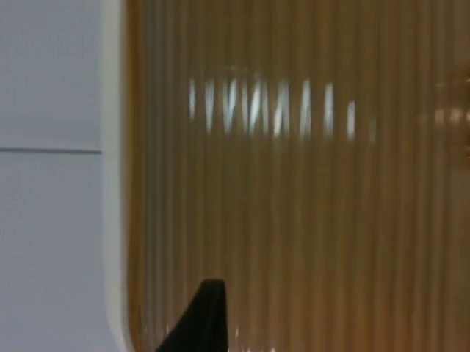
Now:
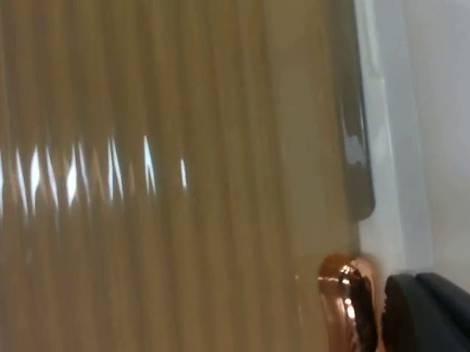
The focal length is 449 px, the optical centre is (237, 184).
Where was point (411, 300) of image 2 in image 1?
on the gripper
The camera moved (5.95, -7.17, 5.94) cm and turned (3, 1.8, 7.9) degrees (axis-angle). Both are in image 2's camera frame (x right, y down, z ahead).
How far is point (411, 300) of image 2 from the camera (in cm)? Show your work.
Match in image 1: it moves with the camera, so can't triangulate
Depth ≈ 12.2 cm
